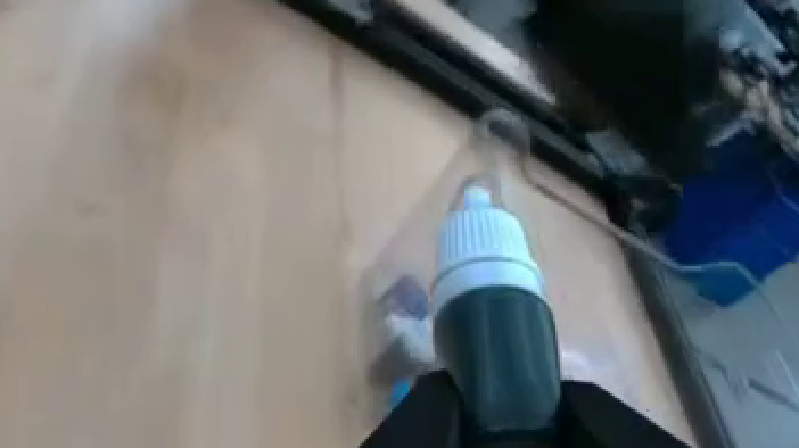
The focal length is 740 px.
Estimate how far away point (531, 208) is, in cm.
57.9
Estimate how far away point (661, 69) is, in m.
0.179
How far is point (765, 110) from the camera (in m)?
2.536
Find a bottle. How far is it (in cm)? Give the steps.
Position in the image: (495, 321)
Opposite edges: (432, 341), (554, 324)
Apparent size = √((554 − 432)² + (341 − 324)²) = 123 px
Actual size ≈ 1.8 cm
Depth = focal length × actual size ÷ apparent size = 740 × 1.8 ÷ 123 = 10.8 cm
